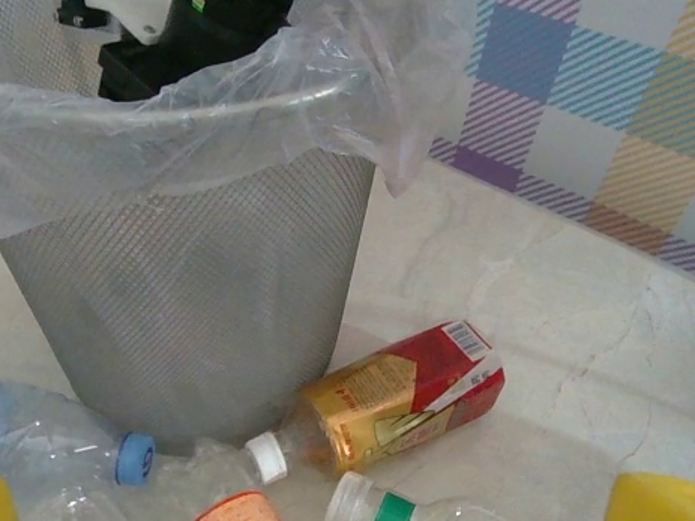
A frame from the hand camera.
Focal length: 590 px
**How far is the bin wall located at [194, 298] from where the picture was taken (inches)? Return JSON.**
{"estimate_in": 11.7}

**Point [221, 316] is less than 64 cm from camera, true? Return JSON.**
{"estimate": true}

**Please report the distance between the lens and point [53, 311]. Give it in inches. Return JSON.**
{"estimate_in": 12.3}

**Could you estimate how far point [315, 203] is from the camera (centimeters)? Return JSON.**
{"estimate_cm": 28.8}

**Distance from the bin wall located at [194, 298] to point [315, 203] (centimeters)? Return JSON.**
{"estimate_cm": 7.9}

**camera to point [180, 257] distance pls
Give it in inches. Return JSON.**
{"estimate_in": 10.8}

